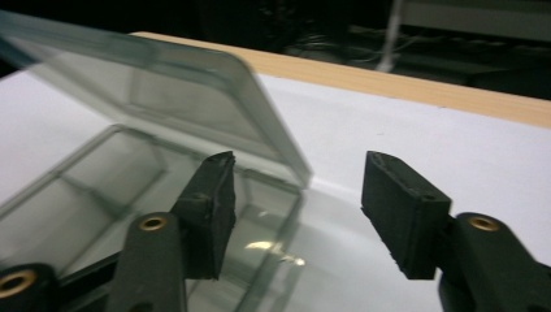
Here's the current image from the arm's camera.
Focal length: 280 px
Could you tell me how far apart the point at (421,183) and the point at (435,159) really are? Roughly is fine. around 21 centimetres
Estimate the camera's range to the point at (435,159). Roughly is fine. around 26 centimetres
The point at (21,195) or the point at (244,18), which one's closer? the point at (21,195)
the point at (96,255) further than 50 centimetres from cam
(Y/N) N
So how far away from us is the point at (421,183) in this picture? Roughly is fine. around 8 centimetres
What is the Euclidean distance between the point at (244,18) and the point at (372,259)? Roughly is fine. around 151 centimetres
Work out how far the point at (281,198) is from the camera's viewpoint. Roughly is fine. around 20 centimetres
